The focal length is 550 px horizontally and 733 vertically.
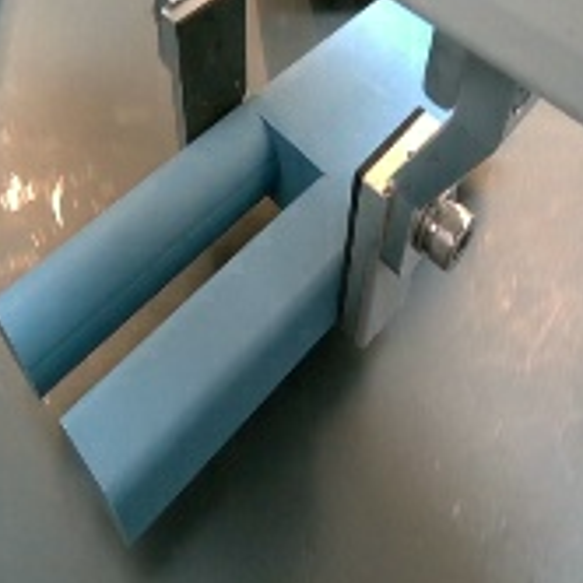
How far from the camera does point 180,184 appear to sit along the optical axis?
0.491 feet

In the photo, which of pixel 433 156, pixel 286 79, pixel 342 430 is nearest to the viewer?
pixel 433 156

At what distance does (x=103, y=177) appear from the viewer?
179 mm

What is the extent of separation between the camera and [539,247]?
17.2 centimetres

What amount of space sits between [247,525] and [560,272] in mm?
109

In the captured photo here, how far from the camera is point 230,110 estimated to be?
0.555 ft

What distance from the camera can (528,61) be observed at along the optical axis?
0.069 meters

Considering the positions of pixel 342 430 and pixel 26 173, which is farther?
pixel 26 173

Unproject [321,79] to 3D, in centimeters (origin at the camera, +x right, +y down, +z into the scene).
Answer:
(0.9, -4.8, 17.0)

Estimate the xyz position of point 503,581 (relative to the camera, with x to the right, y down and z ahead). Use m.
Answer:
(0.048, 0.049, 0.122)

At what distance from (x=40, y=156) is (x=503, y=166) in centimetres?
15.7

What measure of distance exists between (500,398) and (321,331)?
0.161 feet

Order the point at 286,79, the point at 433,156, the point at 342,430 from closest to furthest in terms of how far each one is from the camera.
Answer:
1. the point at 433,156
2. the point at 342,430
3. the point at 286,79

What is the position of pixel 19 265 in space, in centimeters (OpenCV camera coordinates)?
(-8.2, -0.6, 16.0)

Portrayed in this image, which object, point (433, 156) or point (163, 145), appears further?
point (163, 145)

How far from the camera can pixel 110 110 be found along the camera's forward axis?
0.644 ft

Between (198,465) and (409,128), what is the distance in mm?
74

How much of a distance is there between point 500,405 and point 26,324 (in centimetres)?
12.1

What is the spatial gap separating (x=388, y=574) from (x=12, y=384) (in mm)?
102

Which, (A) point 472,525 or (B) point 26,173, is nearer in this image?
(A) point 472,525

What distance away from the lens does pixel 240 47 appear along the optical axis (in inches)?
6.32

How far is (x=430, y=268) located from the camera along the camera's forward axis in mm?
166

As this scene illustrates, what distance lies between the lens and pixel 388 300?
0.140 metres
